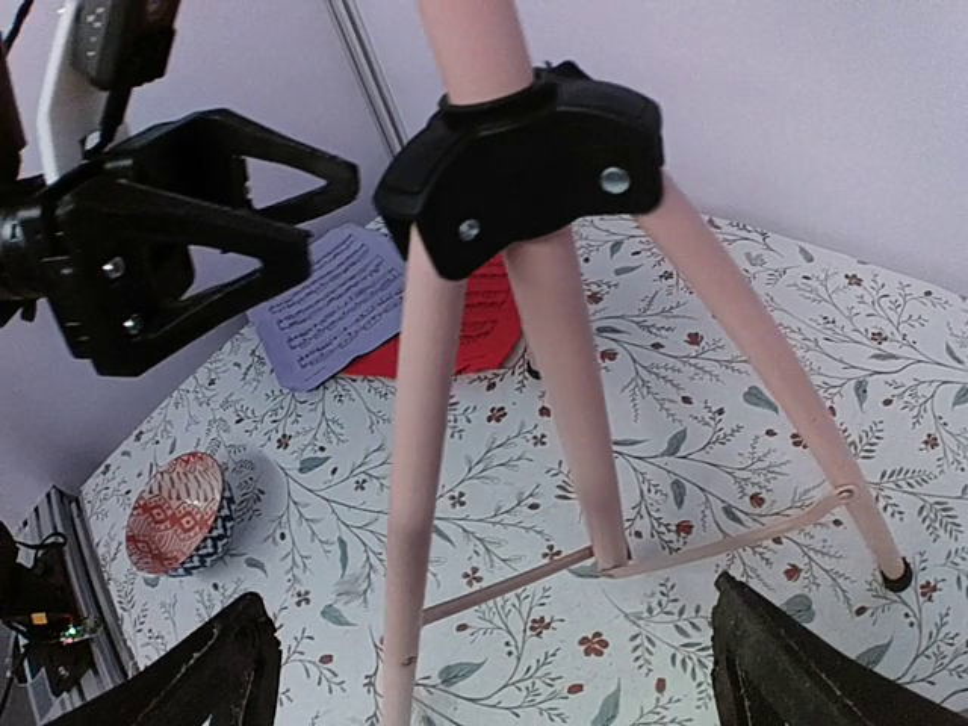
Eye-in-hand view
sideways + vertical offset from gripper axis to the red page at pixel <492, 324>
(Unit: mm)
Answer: right: 6 and down: 87
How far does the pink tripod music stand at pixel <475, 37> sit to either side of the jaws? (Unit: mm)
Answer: left: 3
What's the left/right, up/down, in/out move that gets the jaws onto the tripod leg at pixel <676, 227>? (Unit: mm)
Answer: right: 41, up: 68 and forward: 46
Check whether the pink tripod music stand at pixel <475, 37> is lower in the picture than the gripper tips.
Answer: no
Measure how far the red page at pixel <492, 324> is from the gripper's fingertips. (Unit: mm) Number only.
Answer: 397
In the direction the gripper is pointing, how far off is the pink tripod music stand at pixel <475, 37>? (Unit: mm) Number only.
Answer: 41
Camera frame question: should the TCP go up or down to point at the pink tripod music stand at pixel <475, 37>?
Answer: up
